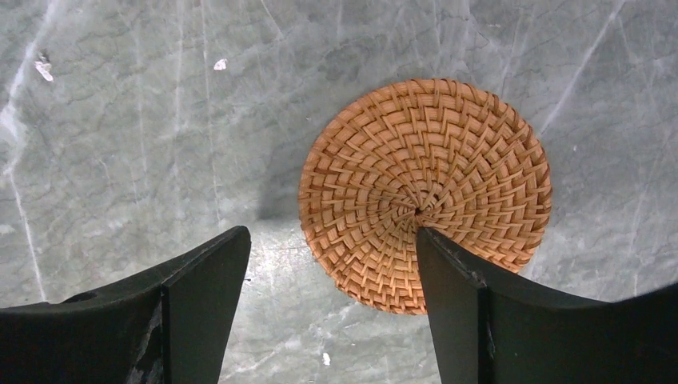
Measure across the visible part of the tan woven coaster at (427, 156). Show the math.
Real size ≈ 10.5 cm
Edges: (307, 243), (536, 140)
Size in pixels = sqrt((536 - 307)^2 + (243 - 140)^2) = 251 px
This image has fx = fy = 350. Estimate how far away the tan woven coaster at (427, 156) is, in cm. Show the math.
Depth = focal length * real size / size in pixels = 350 * 10.5 / 251 = 14.6 cm
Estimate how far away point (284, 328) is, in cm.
18.1
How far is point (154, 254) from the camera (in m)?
0.17
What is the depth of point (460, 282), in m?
0.09
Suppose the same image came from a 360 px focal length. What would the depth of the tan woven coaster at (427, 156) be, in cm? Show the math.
Depth = focal length * real size / size in pixels = 360 * 10.5 / 251 = 15.1 cm
